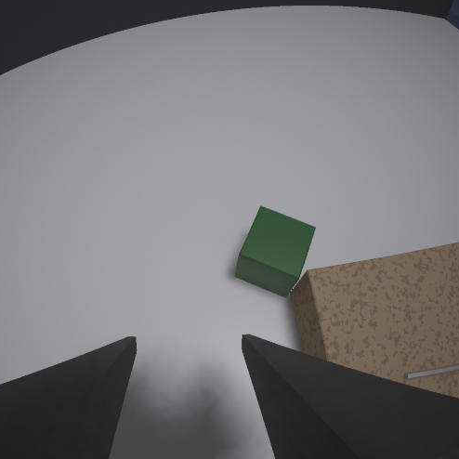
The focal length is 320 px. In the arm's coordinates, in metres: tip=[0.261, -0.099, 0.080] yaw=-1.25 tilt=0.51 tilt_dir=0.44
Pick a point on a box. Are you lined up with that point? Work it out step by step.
Box: at (414, 322)
Spot straight below the gripper: (197, 361)
Error right in the image ≈ 0.138 m
Error up in the image ≈ 0.004 m
Image right, in the arm's axes = (cos(yaw), sin(yaw)) = (cos(-1.25), sin(-1.25)) = (0.315, -0.949)
Image up, in the arm's axes = (-sin(yaw), cos(yaw)) = (0.949, 0.315)
Move = error right · image right + error up · image up = 0.138 · (0.315, -0.949) + 0.004 · (0.949, 0.315) = (0.047, -0.130) m
Goal = tip + move = (0.261, -0.099) + (0.047, -0.130) = (0.308, -0.229) m
Length of the move = √(0.047² + (-0.130)²) = 0.138 m
Lined up (within 0.02 m)? 0.138 ≥ 0.02, so no
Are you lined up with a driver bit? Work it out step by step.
Driver bit: at (438, 371)
Spot straight below the gripper: (197, 361)
Error right in the image ≈ 0.148 m
Error up in the image ≈ -0.030 m
Image right, in the arm's axes = (cos(yaw), sin(yaw)) = (cos(-1.25), sin(-1.25)) = (0.315, -0.949)
Image up, in the arm's axes = (-sin(yaw), cos(yaw)) = (0.949, 0.315)
Move = error right · image right + error up · image up = 0.148 · (0.315, -0.949) + (-0.030) · (0.949, 0.315) = (0.018, -0.150) m
Goal = tip + move = (0.261, -0.099) + (0.018, -0.150) = (0.279, -0.249) m
Length of the move = √(0.018² + (-0.150)²) = 0.151 m
Lined up (within 0.02 m)? 0.151 ≥ 0.02, so no
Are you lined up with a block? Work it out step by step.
Block: at (274, 252)
Spot straight below the gripper: (197, 361)
Error right in the image ≈ 0.052 m
Error up in the image ≈ 0.061 m
Image right, in the arm's axes = (cos(yaw), sin(yaw)) = (cos(-1.25), sin(-1.25)) = (0.315, -0.949)
Image up, in the arm's axes = (-sin(yaw), cos(yaw)) = (0.949, 0.315)
Move = error right · image right + error up · image up = 0.052 · (0.315, -0.949) + 0.061 · (0.949, 0.315) = (0.074, -0.030) m
Goal = tip + move = (0.261, -0.099) + (0.074, -0.030) = (0.335, -0.129) m
Length of the move = √(0.074² + (-0.030)²) = 0.080 m
Lined up (within 0.02 m)? 0.080 ≥ 0.02, so no
